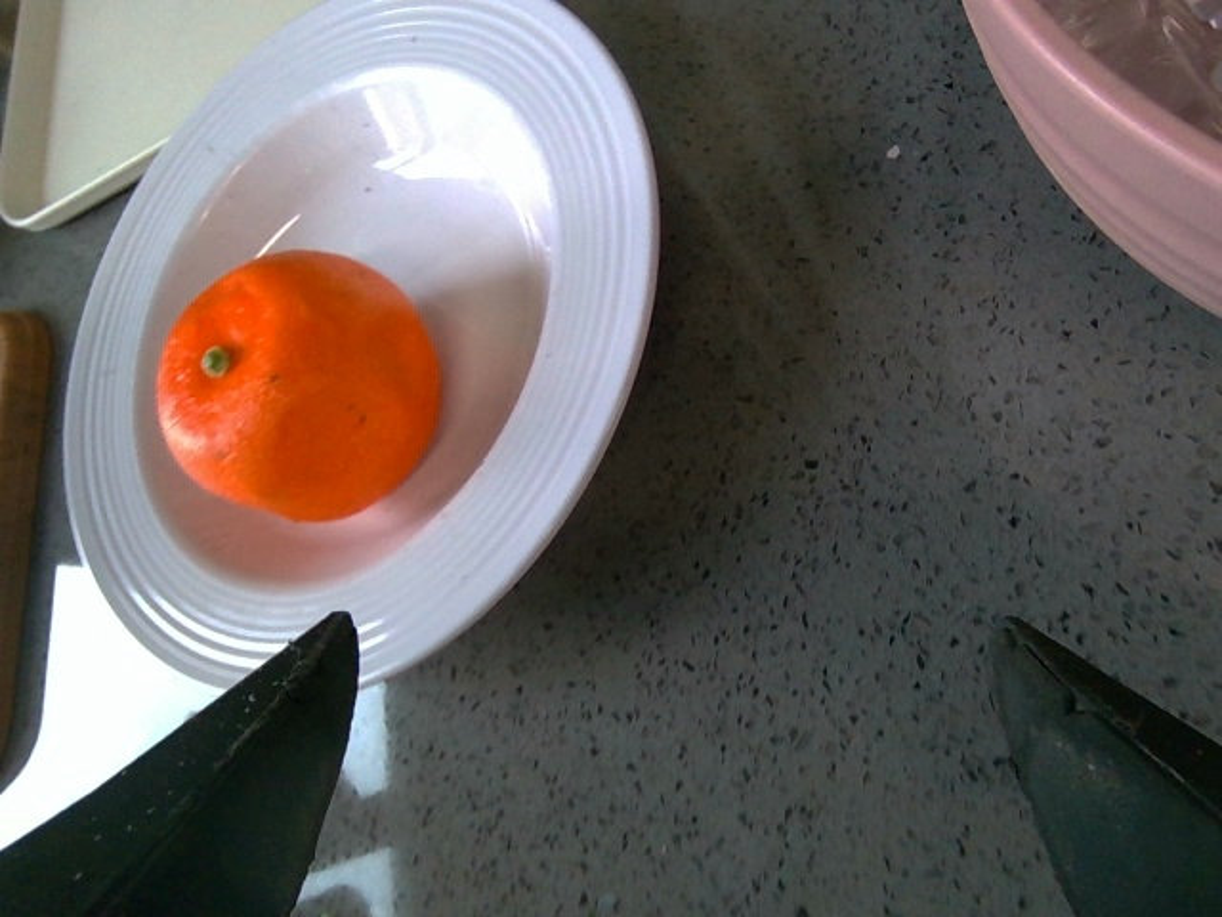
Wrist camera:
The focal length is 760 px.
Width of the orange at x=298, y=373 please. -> 2.9 inches
